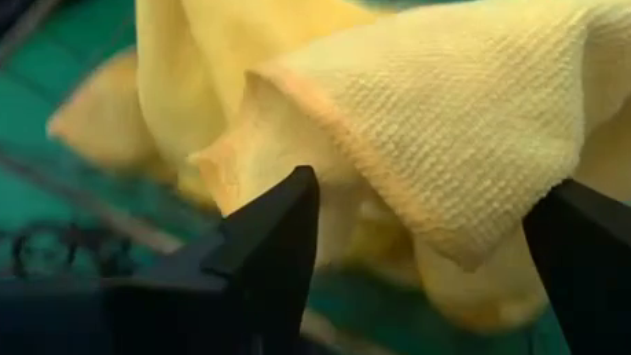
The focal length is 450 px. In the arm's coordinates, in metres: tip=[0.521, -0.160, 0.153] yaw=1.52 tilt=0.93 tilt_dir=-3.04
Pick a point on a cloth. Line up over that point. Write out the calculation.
Cloth: at (447, 105)
Spot straight below the gripper: (417, 194)
Gap right in the image ≈ 0.009 m
Gap up in the image ≈ 0.010 m
Image right, in the arm's axes = (cos(yaw), sin(yaw)) = (cos(1.52), sin(1.52)) = (0.051, 0.999)
Image up, in the arm's axes = (-sin(yaw), cos(yaw)) = (-0.999, 0.051)
Move = gap right × image right + gap up × image up = 0.009 × (0.051, 0.999) + 0.010 × (-0.999, 0.051) = (-0.010, 0.010) m
Target = tip + move = (0.521, -0.160) + (-0.010, 0.010) = (0.511, -0.150) m
Length of the move = √((-0.010)² + 0.010²) = 0.014 m
Lined up before the move (within 0.02 m)? 0.014 < 0.02, so yes
